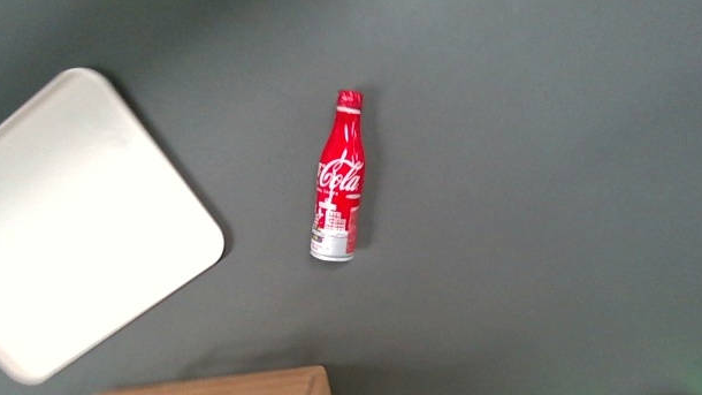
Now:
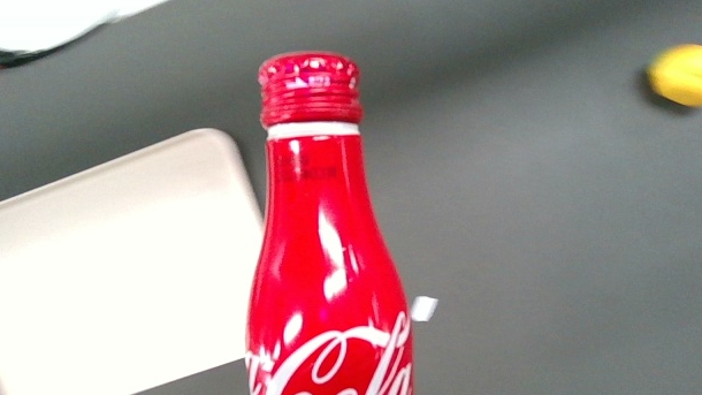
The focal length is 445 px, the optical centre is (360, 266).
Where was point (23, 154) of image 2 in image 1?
out of view
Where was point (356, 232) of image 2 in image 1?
moved
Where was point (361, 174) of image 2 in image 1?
moved
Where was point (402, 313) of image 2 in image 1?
moved
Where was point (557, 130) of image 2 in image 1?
out of view
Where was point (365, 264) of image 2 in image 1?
moved
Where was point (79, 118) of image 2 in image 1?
out of view
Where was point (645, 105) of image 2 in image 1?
out of view
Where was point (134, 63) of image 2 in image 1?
out of view
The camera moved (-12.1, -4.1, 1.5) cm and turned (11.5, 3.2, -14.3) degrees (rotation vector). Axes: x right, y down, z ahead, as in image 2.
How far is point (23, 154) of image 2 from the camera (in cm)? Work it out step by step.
Match in image 1: out of view, so can't triangulate
Depth ≈ 52.5 cm
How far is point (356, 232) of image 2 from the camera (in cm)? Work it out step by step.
Match in image 1: it moved, so can't triangulate
Depth ≈ 11.3 cm
